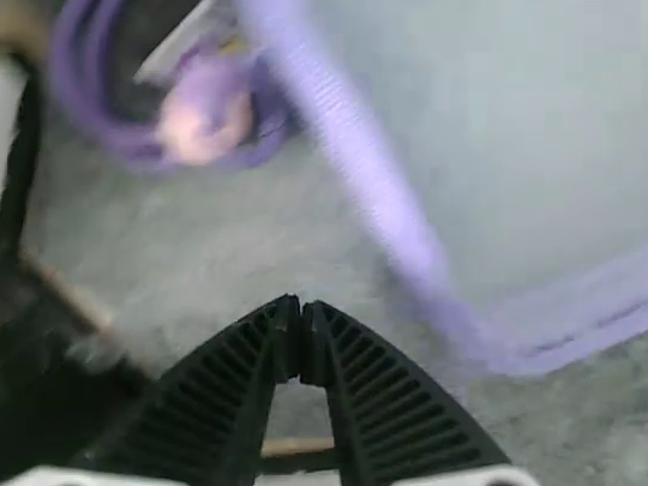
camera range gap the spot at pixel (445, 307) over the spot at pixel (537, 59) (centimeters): 2
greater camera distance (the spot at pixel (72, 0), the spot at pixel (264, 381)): spot at pixel (72, 0)
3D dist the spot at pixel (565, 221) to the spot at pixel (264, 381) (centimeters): 10
